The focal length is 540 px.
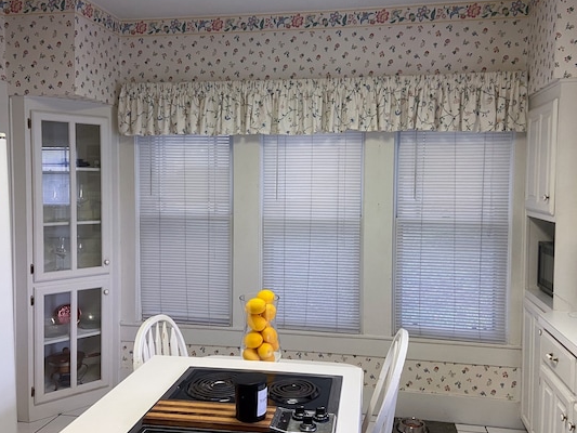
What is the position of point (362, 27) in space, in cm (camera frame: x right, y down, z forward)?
(47, -121, 342)

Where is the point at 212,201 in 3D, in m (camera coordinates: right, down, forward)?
(-0.53, -0.10, 3.71)

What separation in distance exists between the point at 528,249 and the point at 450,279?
0.50 meters

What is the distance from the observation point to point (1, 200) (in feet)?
7.51

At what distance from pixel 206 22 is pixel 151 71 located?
1.70ft

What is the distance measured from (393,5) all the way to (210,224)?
6.10 ft

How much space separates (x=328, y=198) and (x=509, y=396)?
5.51ft

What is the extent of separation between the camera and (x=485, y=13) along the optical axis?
3.28 metres

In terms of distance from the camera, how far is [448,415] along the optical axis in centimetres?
344

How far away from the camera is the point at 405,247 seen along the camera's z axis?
11.5ft

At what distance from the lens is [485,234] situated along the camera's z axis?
3393mm

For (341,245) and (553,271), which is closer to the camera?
(553,271)

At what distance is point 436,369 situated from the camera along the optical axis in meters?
3.45

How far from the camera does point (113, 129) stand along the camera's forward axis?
3.68m

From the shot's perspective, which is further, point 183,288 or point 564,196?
point 183,288

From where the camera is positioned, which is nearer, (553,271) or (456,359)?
(553,271)

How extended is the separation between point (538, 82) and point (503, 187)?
2.22 feet

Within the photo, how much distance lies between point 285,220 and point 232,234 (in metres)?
0.38

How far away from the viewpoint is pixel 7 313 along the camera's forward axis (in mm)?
2346

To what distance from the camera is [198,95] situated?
3.54 m

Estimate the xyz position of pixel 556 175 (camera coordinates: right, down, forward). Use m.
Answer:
(1.36, -0.21, 2.72)
